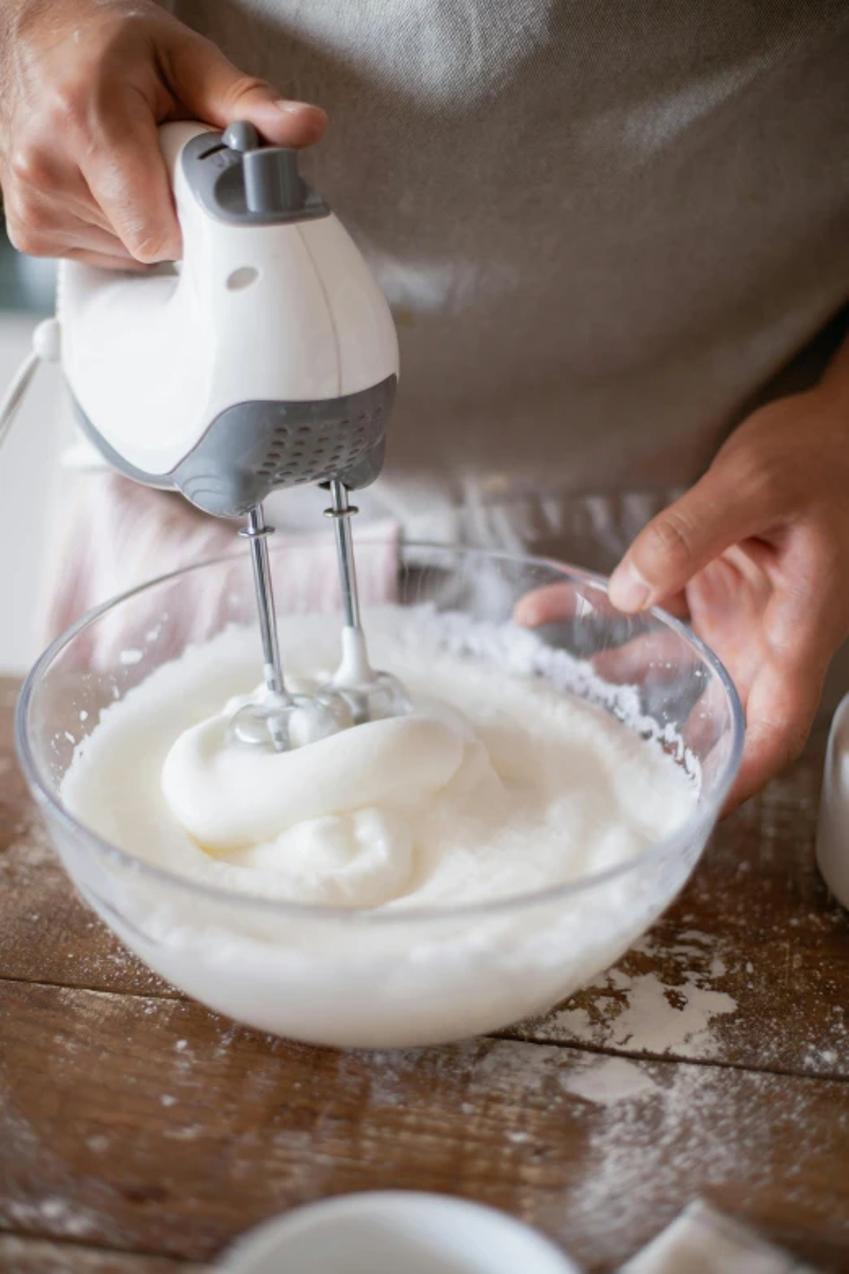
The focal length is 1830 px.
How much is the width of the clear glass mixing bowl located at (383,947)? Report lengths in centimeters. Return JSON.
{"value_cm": 25.5}
